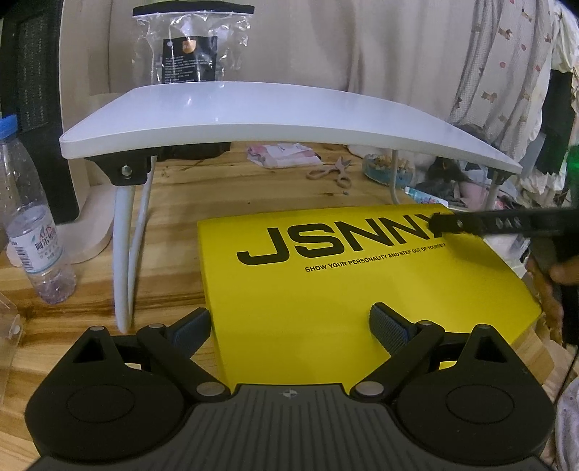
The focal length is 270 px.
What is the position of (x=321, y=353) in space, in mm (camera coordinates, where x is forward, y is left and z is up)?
(129, -16, -54)

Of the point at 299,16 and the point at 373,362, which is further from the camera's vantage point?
the point at 299,16

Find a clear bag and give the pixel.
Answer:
(191, 47)

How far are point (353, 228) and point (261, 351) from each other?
0.461 ft

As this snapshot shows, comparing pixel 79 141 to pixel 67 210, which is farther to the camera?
pixel 67 210

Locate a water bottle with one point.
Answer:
[30, 224]

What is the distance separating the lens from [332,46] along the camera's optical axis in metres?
0.597

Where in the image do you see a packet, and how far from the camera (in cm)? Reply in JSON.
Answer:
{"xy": [286, 154], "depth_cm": 62.7}

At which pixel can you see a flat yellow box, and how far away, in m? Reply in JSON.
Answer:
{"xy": [343, 286], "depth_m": 0.168}

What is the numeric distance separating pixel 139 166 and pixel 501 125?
1142mm

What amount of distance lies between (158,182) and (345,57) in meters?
0.601

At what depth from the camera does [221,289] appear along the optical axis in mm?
155

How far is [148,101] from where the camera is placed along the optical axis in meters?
0.174

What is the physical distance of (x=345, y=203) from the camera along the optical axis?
51.2 cm

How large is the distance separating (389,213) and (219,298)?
0.188 meters

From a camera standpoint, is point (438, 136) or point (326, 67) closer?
point (438, 136)

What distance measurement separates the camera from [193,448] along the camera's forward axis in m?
0.040

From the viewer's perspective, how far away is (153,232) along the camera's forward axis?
14.50 inches

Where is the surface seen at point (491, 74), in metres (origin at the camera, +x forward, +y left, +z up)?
(0.600, -0.713, 0.602)

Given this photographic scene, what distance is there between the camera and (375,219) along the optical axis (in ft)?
0.806

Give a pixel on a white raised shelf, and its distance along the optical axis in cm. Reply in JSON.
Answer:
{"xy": [275, 119], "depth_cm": 14.0}

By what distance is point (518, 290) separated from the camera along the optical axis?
180 mm
